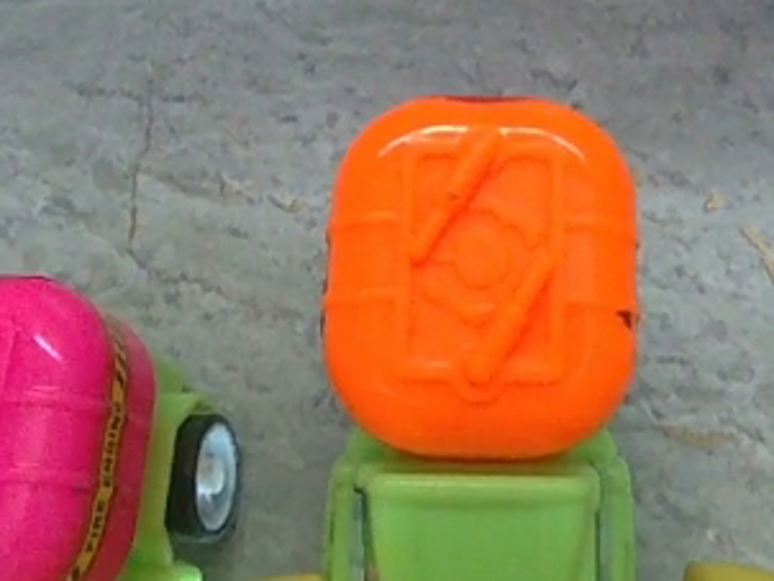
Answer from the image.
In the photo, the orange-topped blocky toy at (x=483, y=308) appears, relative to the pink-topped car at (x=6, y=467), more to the right.
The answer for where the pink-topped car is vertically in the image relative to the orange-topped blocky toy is down.
